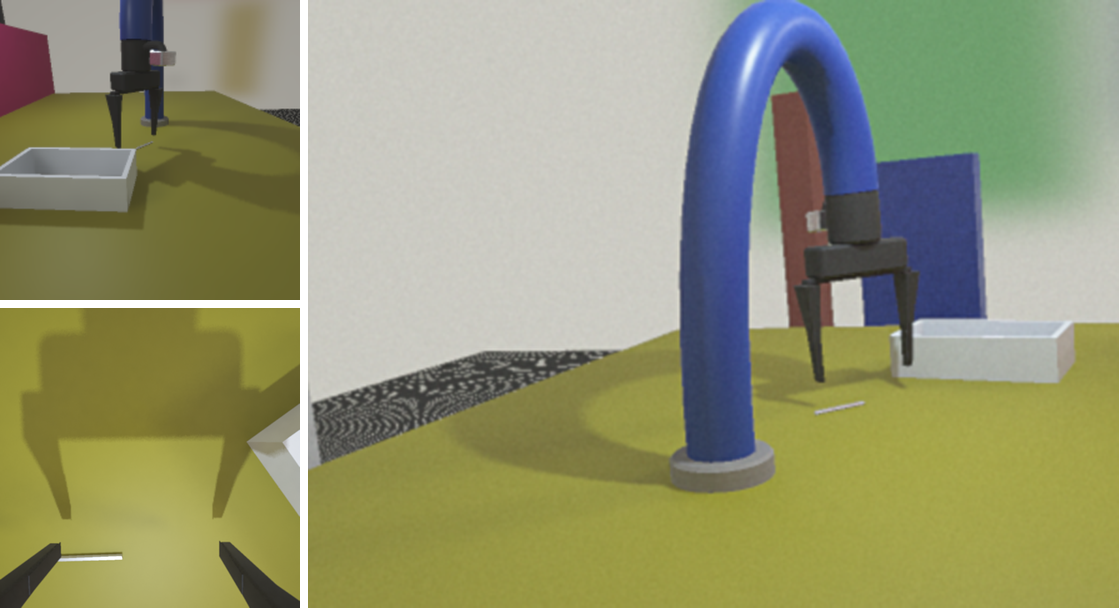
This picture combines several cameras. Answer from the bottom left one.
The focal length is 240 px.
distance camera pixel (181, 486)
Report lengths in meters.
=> About 0.186 m.
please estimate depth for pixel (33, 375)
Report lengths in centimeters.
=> About 18.2 cm.
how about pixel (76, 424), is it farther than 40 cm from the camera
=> Nope.
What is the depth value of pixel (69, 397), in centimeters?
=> About 18.2 cm.
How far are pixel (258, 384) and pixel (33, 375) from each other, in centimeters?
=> About 17.2 cm.
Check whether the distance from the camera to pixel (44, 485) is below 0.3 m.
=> Yep.
